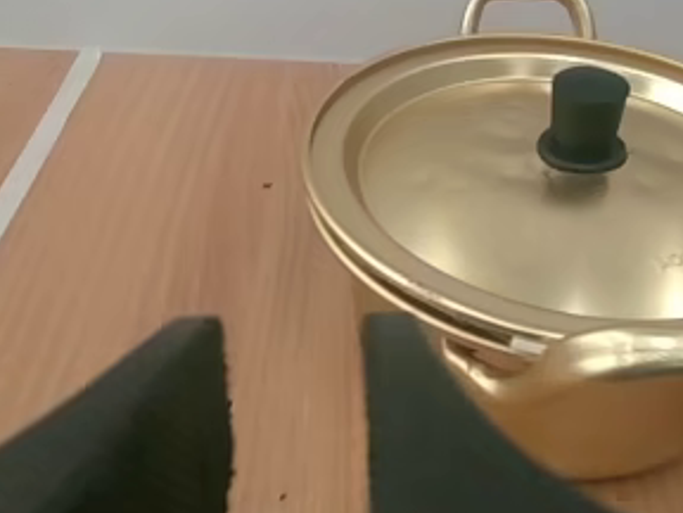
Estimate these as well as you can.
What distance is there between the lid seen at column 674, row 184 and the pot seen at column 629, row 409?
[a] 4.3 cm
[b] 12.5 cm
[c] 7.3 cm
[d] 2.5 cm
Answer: c
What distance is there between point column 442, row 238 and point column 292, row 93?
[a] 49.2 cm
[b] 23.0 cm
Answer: b
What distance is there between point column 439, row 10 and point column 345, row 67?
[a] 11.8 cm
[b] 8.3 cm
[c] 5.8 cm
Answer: c
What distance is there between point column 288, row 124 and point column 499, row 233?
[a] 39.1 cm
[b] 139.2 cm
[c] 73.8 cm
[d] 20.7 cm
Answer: d
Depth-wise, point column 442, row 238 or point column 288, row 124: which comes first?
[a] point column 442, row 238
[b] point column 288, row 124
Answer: a
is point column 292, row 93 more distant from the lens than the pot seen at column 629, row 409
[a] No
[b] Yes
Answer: b
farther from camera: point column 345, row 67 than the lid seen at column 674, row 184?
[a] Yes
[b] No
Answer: a
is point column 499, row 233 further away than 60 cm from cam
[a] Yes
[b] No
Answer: b
